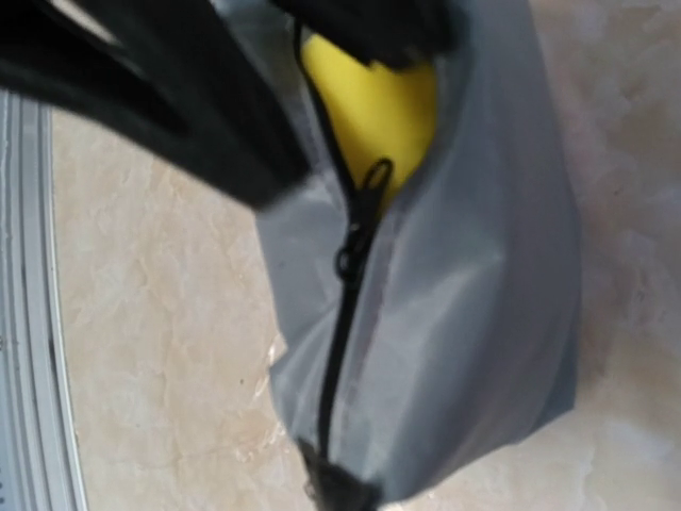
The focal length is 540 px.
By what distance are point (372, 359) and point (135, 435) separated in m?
0.236

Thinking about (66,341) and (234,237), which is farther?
(66,341)

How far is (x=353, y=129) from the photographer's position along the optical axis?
0.106m

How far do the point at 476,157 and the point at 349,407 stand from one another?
0.048 meters

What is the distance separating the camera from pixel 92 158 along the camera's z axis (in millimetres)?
339

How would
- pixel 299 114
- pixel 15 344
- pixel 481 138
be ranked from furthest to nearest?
pixel 15 344, pixel 299 114, pixel 481 138

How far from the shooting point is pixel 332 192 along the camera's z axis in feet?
0.355

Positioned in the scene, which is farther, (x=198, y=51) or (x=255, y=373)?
(x=255, y=373)

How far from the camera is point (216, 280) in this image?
0.264 meters

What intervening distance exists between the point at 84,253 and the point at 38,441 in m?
0.132

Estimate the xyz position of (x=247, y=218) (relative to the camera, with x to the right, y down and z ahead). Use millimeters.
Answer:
(-42, -18, 260)

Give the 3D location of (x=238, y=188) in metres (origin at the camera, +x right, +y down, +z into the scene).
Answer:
(-0.015, -0.010, 0.082)

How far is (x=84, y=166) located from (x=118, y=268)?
0.285 feet

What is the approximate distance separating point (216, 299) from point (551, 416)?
6.38 inches

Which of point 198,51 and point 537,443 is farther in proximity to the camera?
point 537,443

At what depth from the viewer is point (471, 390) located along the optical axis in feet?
0.288

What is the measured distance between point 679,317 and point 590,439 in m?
0.050

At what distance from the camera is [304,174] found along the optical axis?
74 millimetres

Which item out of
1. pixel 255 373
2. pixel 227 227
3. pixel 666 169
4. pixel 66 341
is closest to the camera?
pixel 666 169

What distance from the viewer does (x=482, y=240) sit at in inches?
3.45

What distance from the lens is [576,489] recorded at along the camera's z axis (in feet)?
0.551

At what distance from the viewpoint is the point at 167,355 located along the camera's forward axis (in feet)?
0.902

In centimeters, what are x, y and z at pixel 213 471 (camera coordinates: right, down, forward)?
(-5.9, 10.4, 24.8)
